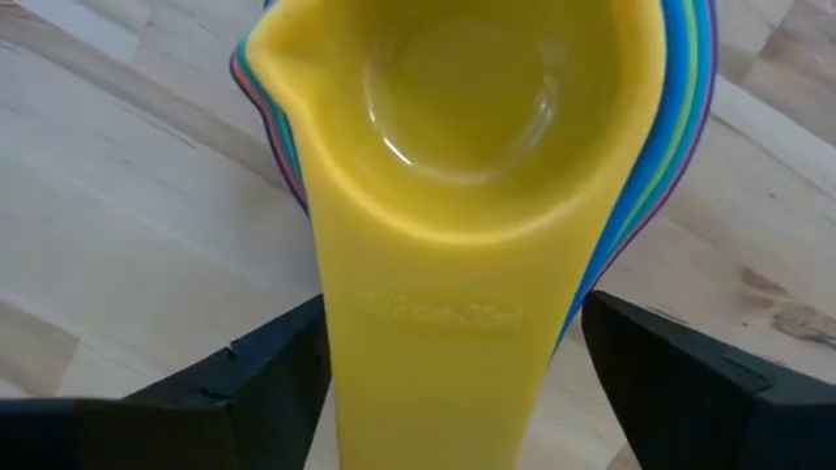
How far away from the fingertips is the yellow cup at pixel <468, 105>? 5.3 centimetres
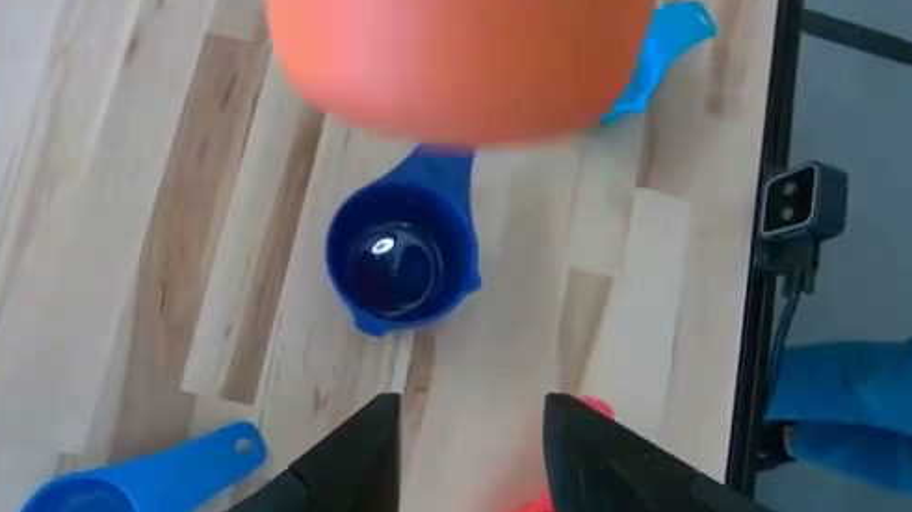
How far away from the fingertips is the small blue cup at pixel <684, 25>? 40.4 centimetres
